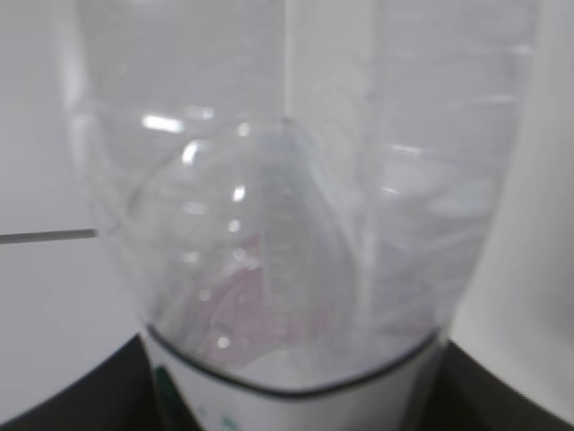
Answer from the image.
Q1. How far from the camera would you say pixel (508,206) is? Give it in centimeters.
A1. About 26.8 centimeters

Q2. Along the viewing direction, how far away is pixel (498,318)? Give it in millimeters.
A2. About 288 millimeters

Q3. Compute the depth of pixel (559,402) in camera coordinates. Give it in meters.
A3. About 0.236 meters

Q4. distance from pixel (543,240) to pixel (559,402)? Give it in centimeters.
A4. About 8.6 centimeters

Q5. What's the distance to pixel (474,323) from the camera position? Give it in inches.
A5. About 12.5 inches

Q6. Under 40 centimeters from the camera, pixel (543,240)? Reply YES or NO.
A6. YES

